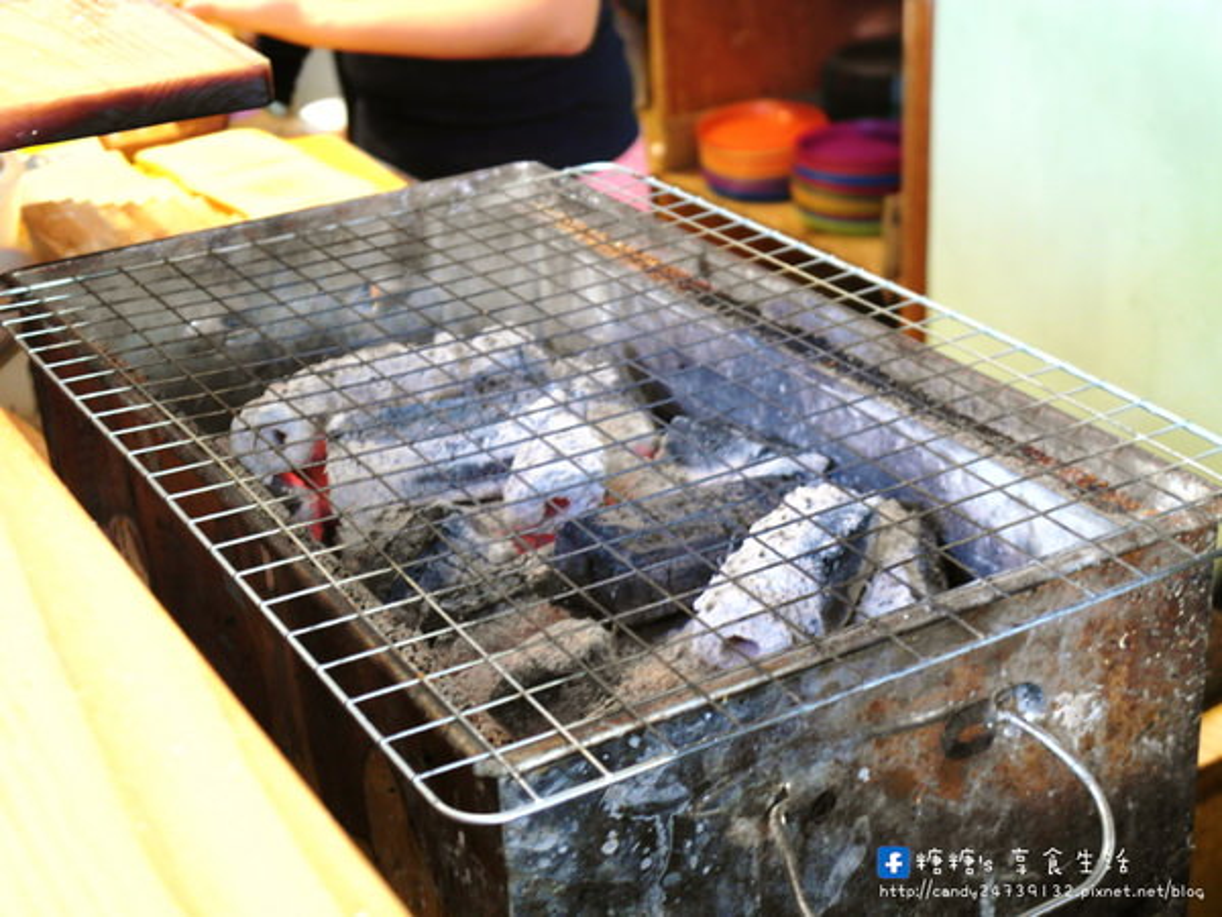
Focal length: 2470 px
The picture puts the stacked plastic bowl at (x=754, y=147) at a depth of 2.90m.
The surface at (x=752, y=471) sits 1.72m from the camera.
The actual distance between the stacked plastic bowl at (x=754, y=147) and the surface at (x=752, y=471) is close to 1.24m.
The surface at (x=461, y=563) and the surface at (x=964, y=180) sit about 0.95m from each other.
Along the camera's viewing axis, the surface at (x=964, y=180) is 2.43m out.
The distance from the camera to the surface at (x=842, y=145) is 2.76m.
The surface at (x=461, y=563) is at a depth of 1.67m.
